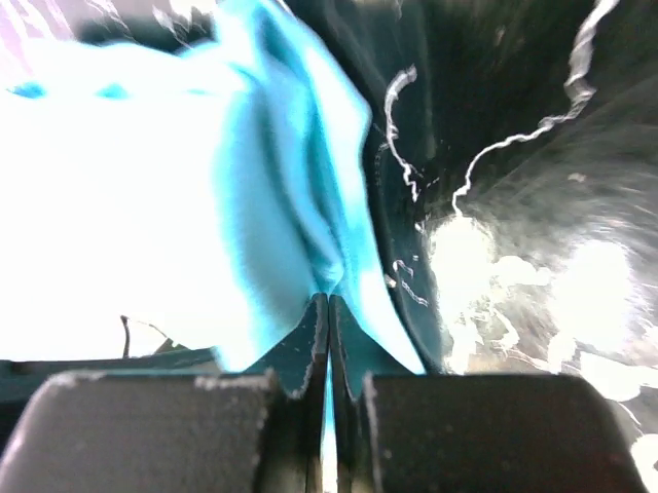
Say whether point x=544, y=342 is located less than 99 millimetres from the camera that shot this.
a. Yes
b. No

b. No

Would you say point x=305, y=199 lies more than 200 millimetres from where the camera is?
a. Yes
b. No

b. No

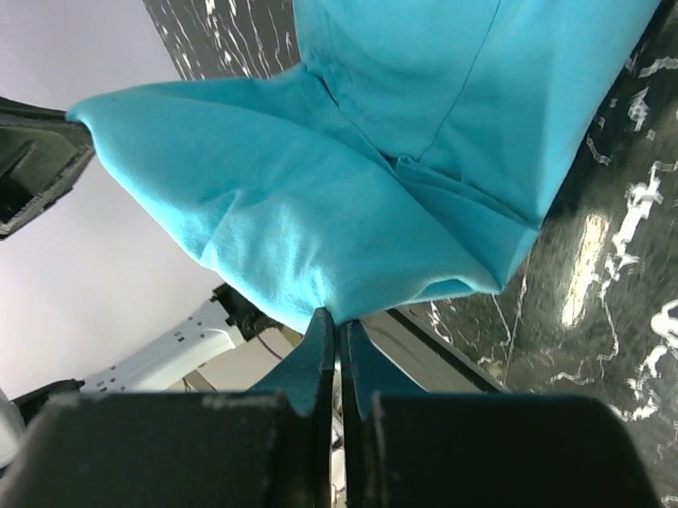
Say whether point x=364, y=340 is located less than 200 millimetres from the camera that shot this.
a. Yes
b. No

a. Yes

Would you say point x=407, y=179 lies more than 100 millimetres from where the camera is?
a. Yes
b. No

a. Yes

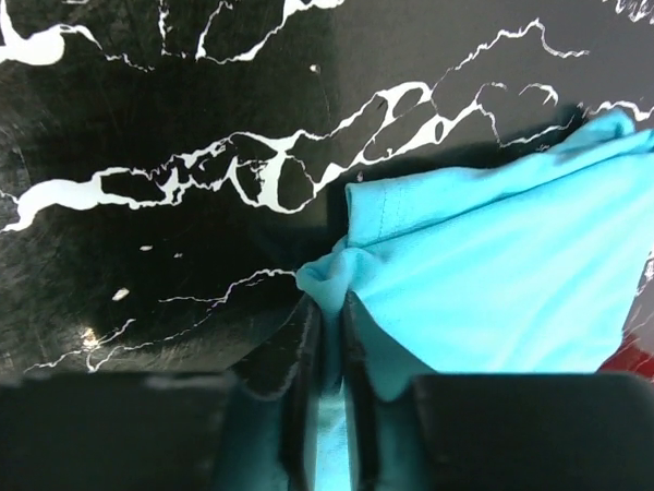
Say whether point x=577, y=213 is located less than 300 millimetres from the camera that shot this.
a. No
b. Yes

b. Yes

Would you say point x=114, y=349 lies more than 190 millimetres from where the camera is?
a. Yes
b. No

b. No

